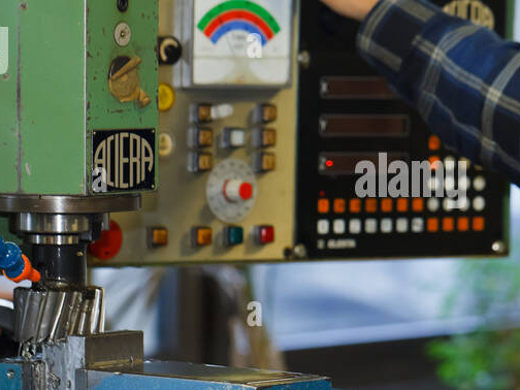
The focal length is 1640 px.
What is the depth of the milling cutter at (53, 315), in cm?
158.1
